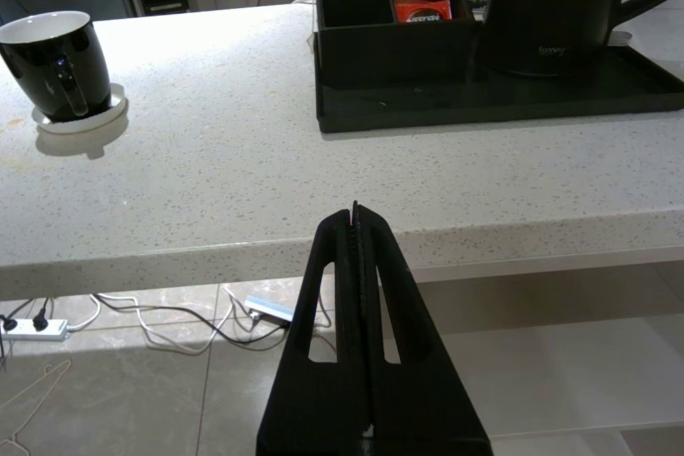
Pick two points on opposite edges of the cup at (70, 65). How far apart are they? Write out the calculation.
True size ≈ 8.5 cm
Edges: (19, 86), (103, 53)
Size in pixels = √((103 - 19)² + (86 - 53)²) = 90 px
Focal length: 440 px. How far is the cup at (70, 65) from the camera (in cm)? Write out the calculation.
Distance = focal length × true size / size in pixels = 440 × 8.5 / 90 = 41.6 cm
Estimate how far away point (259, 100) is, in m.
0.488
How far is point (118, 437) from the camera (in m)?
1.087
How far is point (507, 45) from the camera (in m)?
0.482
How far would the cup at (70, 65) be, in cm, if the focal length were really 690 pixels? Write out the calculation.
Distance = focal length × true size / size in pixels = 690 × 8.5 / 90 = 65.2 cm
